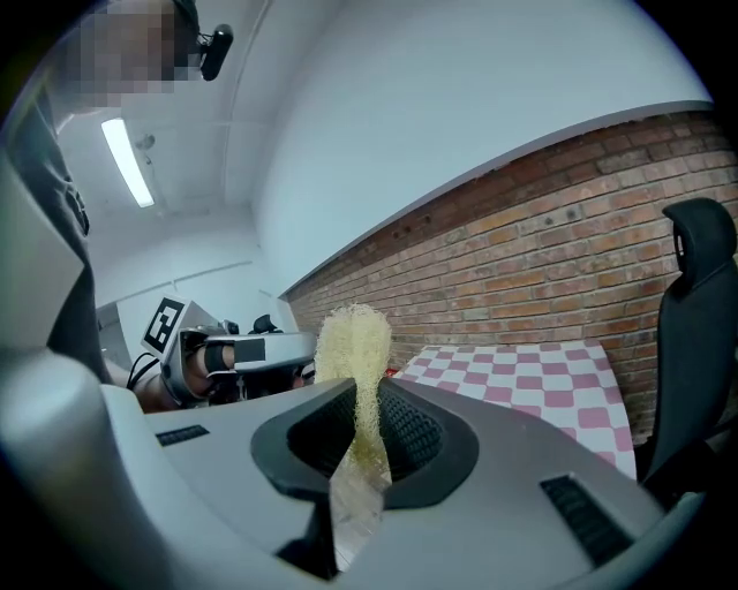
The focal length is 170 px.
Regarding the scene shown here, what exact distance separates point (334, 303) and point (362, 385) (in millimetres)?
1490

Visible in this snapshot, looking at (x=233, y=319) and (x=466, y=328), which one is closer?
(x=466, y=328)

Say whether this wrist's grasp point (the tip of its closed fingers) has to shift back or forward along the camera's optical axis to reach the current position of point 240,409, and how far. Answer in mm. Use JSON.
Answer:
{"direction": "back", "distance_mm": 54}

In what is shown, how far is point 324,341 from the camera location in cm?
11.5

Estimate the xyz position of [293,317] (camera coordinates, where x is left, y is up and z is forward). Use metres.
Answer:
(1.214, -0.401, 2.728)

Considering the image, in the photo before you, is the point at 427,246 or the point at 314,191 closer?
the point at 427,246

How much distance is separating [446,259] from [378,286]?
0.472 meters

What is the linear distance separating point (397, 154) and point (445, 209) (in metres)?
0.303

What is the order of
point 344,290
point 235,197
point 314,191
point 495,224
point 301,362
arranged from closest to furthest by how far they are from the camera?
point 301,362, point 495,224, point 314,191, point 344,290, point 235,197

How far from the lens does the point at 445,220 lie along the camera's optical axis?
0.678m

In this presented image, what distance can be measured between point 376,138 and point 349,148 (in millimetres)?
186

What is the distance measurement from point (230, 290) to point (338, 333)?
296.4cm

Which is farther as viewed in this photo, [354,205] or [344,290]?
[344,290]

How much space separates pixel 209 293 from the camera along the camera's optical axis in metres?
2.036

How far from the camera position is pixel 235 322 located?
87.48 inches

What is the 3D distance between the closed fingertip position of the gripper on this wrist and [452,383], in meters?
0.617

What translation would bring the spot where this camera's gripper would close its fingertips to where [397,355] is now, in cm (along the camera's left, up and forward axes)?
(-21.3, -37.2, 103.1)

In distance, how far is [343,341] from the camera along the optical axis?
0.109m

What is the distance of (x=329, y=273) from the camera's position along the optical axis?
149.2cm

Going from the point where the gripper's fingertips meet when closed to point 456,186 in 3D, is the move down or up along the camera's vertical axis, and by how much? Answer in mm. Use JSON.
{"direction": "up", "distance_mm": 457}

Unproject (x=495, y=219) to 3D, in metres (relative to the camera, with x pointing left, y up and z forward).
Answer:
(-0.478, 0.275, 0.534)

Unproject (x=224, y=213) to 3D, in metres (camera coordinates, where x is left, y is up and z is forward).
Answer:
(2.348, 1.310, 2.237)

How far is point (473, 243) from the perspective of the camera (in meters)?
0.623

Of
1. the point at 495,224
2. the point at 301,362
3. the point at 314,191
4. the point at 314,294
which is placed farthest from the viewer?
the point at 314,294

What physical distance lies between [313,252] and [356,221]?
0.568 m

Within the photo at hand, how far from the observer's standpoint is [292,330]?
2697mm

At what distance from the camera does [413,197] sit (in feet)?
2.009
